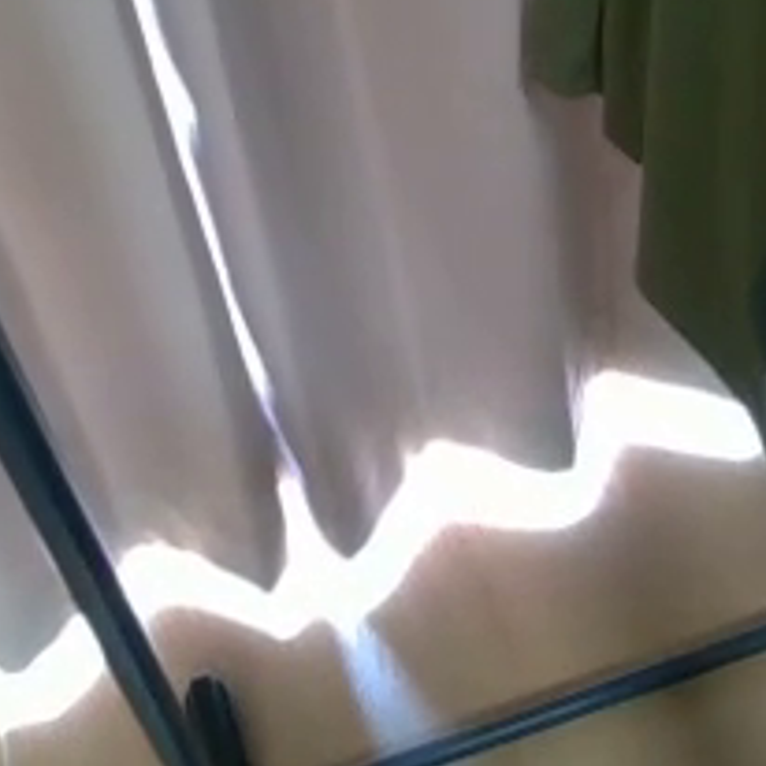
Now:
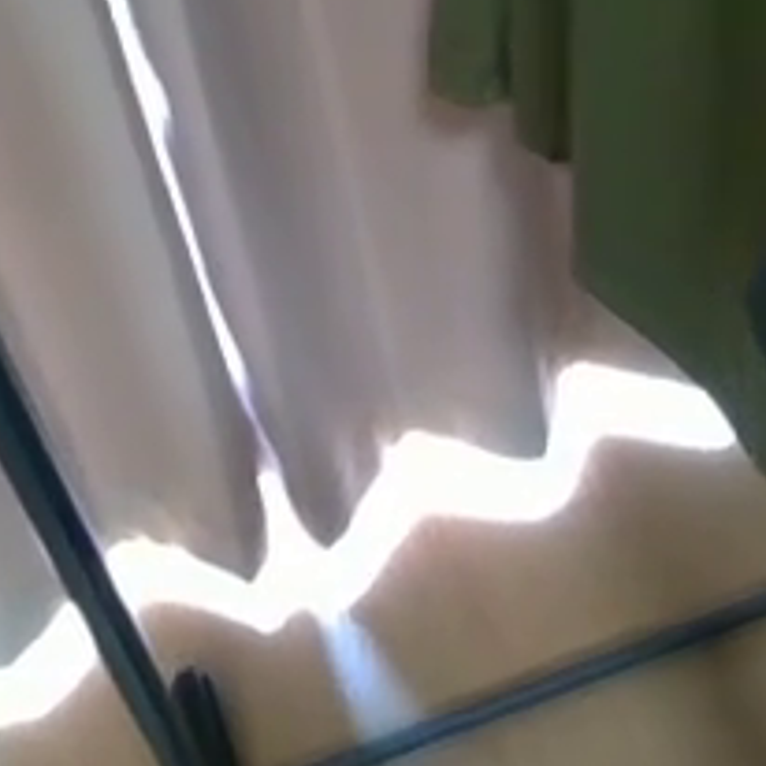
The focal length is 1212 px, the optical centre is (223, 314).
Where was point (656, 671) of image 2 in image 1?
[689, 688]
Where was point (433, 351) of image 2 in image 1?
[459, 358]
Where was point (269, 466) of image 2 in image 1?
[289, 473]
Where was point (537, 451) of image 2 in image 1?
[564, 461]
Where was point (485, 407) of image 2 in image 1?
[512, 415]
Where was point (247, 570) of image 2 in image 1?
[265, 578]
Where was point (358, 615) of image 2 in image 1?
[377, 625]
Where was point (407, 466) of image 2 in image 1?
[430, 475]
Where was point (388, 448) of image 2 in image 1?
[411, 456]
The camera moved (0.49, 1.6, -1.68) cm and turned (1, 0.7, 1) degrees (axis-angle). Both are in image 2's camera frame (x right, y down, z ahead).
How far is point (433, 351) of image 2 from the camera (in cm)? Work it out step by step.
Match in image 1: (459, 358)
Lens distortion: small
With the camera's turn undone = (459, 358) rotated by (-1, -0.7, -1) degrees = (445, 375)
Disparity in y = 375 − 351 = 24 px
Pixels from centre = 375 − 314 = 61 px
Depth = (focal length × move down − pixels from centre × move ahead) ÷ disparity = (1212 × 1.6 − 61 × (-1.68)) ÷ 24 = (1939.2 − (-102.48)) ÷ 24 = 2041.68 ÷ 24 = 85.1 cm
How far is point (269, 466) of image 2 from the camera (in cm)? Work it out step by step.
Match in image 1: (289, 473)
Lens distortion: small
With the camera's turn undone = (289, 473) rotated by (-1, -0.7, -1) degrees = (277, 493)
Disparity in y = 493 − 466 = 27 px
Pixels from centre = 493 − 314 = 179 px
Depth = (focal length × move down − pixels from centre × move ahead) ÷ disparity = (1212 × 1.6 − 179 × (-1.68)) ÷ 27 = (1939.2 − (-300.72)) ÷ 27 = 2239.92 ÷ 27 = 83.0 cm
